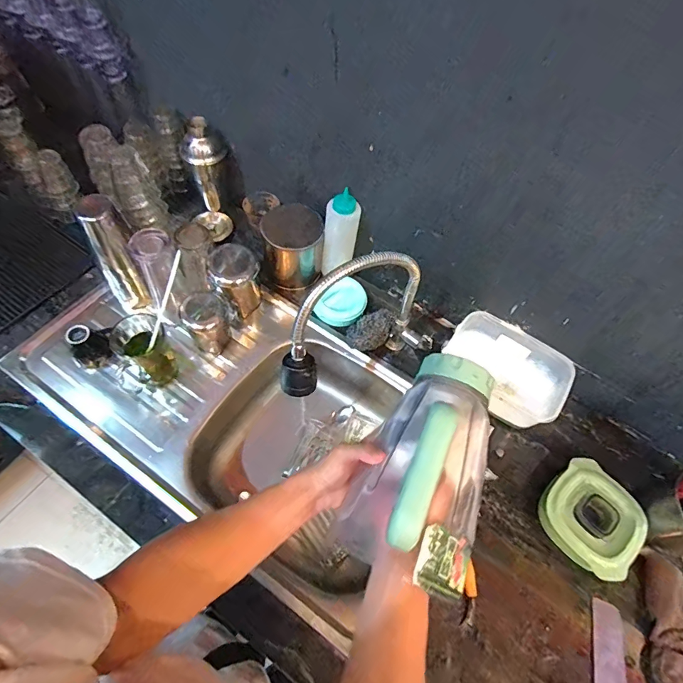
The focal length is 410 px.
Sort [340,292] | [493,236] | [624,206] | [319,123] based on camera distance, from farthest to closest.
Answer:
[340,292] > [319,123] > [493,236] > [624,206]

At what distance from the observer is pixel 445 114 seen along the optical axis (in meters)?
0.54

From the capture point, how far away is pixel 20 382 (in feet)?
2.30

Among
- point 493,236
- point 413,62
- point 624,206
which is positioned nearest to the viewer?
point 624,206

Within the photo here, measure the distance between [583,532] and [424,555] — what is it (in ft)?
1.24

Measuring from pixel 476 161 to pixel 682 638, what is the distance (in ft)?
2.33

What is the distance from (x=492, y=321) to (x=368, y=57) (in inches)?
17.76

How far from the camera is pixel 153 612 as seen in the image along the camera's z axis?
1.242 feet

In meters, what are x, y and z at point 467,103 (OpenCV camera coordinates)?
(0.159, -0.299, 0.517)

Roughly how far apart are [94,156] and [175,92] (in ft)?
0.73

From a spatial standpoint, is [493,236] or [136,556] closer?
[136,556]

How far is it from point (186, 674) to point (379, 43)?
2.427 feet

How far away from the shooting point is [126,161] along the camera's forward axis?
646 mm

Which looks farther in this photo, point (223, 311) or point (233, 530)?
point (223, 311)

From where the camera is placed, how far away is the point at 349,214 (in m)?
0.71

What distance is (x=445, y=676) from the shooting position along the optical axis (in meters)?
0.53

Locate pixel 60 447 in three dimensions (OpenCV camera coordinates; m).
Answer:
(-0.438, 0.164, 0.640)

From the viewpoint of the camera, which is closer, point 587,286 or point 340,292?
point 587,286

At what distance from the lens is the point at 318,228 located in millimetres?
763

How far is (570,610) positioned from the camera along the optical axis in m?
0.58

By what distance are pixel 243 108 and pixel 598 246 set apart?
636 mm

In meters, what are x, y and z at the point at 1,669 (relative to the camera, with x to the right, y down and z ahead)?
(-0.182, 0.176, 0.221)

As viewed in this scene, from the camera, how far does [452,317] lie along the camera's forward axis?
2.570ft
